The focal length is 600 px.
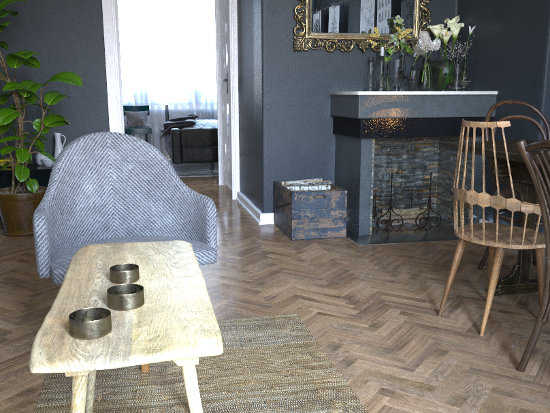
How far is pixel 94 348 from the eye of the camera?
988 mm

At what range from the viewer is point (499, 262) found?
7.89 ft

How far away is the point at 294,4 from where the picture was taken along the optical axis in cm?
433

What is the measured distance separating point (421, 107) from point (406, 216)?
829mm

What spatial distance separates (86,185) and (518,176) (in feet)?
6.19

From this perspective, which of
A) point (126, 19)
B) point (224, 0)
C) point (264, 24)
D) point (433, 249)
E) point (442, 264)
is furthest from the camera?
point (126, 19)

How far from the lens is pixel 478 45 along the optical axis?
434 cm

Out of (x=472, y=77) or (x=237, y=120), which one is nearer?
(x=472, y=77)

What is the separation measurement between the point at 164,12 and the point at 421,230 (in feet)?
23.4

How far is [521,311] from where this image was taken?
2.69 m

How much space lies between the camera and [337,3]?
14.4ft

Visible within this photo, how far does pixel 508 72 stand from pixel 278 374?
286cm

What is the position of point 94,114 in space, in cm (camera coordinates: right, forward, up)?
(-157, 525, 79)

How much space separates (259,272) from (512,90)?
6.83 feet

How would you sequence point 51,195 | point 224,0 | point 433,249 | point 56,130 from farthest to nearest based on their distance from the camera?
point 224,0 > point 56,130 > point 433,249 > point 51,195

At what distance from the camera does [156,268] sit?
143cm

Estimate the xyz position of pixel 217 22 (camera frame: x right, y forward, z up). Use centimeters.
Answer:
(-59, 624, 188)

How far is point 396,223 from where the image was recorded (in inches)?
174

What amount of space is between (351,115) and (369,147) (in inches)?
9.8

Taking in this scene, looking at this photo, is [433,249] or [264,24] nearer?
[433,249]

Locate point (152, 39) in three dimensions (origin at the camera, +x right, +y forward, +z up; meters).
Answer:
(-1.94, 9.60, 2.63)

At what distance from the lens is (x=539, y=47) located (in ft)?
12.1

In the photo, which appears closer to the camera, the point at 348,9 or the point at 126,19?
the point at 348,9
